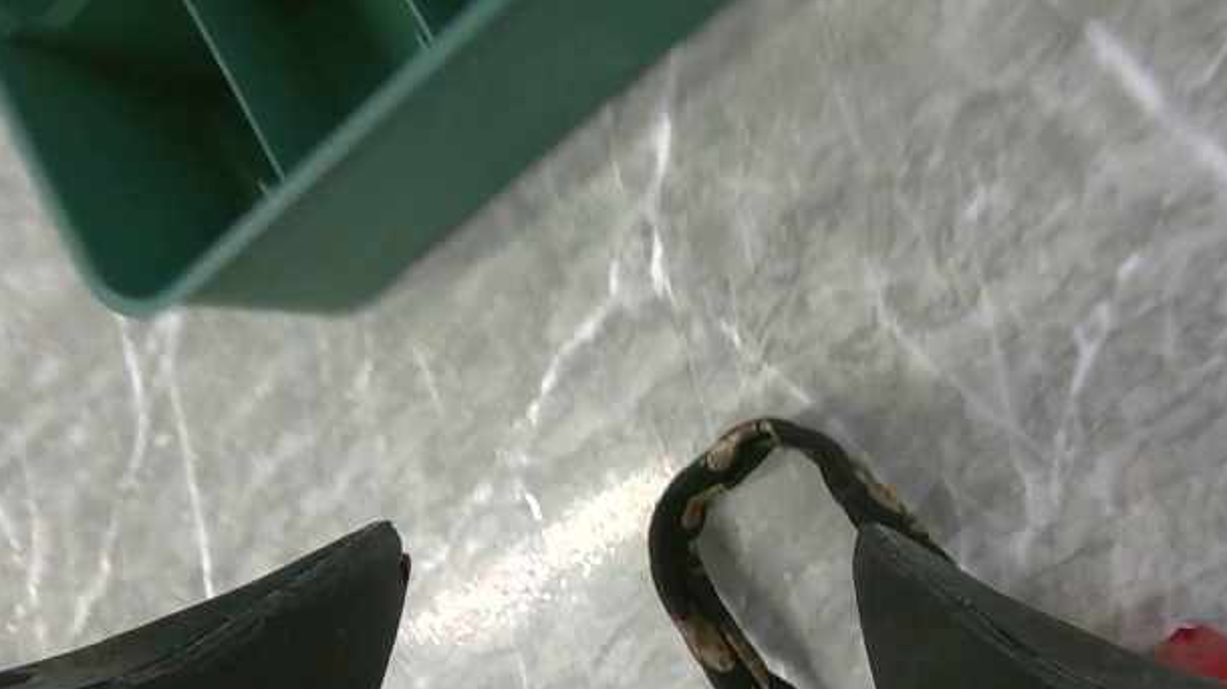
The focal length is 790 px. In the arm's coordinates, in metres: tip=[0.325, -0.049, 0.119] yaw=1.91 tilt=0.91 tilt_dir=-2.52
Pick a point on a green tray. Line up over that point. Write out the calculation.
Green tray: at (273, 127)
Where the gripper would land: (757, 502)
Offset right in the image ≈ -0.130 m
Offset up in the image ≈ 0.113 m
Image right, in the arm's axes = (cos(yaw), sin(yaw)) = (cos(1.91), sin(1.91)) = (-0.333, 0.943)
Image up, in the arm's axes = (-sin(yaw), cos(yaw)) = (-0.943, -0.333)
Move = offset right × image right + offset up × image up = -0.130 × (-0.333, 0.943) + 0.113 × (-0.943, -0.333) = (-0.063, -0.160) m
New position = tip + move = (0.325, -0.049) + (-0.063, -0.160) = (0.262, -0.209) m
Distance to move = √((-0.063)² + (-0.160)²) = 0.172 m
Lined up before the move (within 0.02 m)? 0.172 ≥ 0.02, so no
